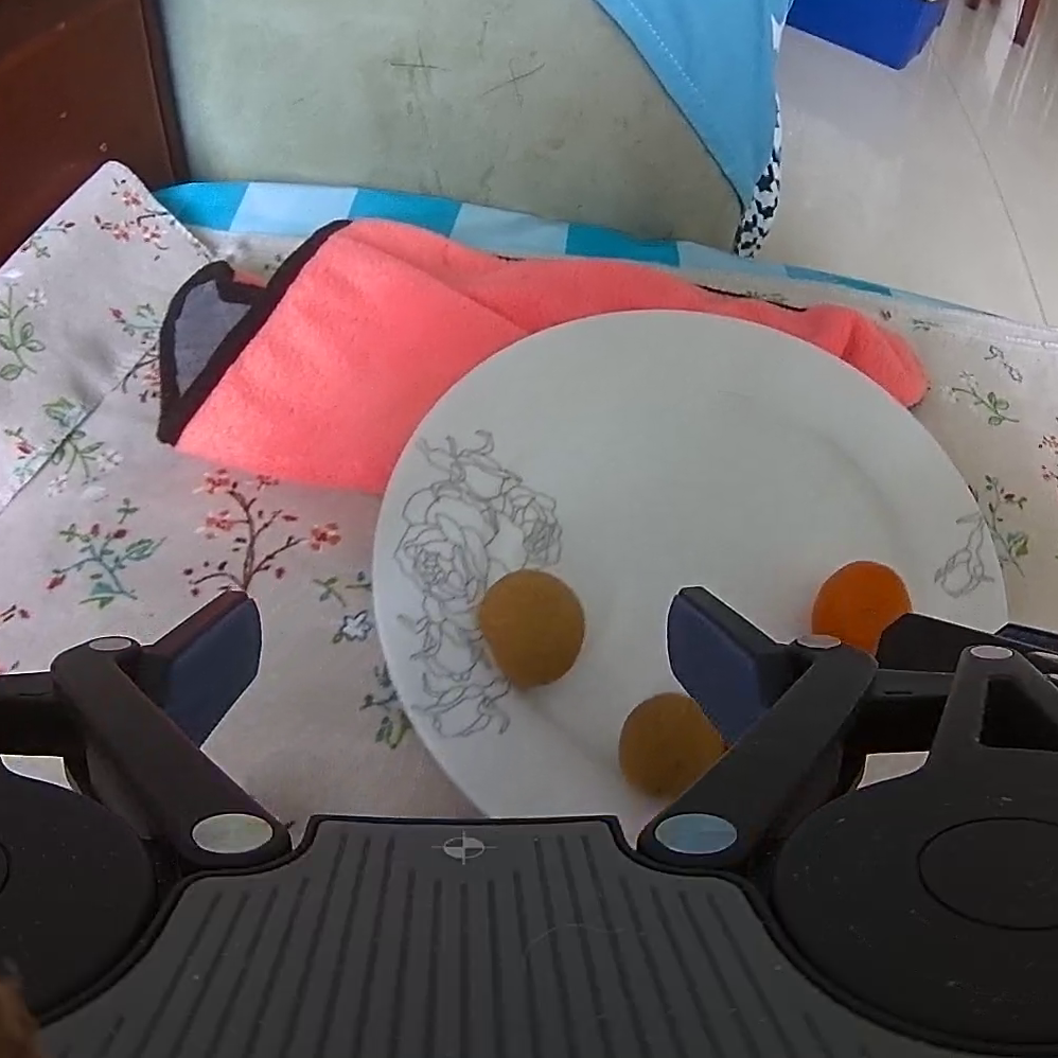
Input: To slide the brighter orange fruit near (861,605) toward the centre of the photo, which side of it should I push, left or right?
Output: right
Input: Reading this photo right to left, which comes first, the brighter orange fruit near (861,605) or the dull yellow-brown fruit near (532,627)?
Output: the brighter orange fruit
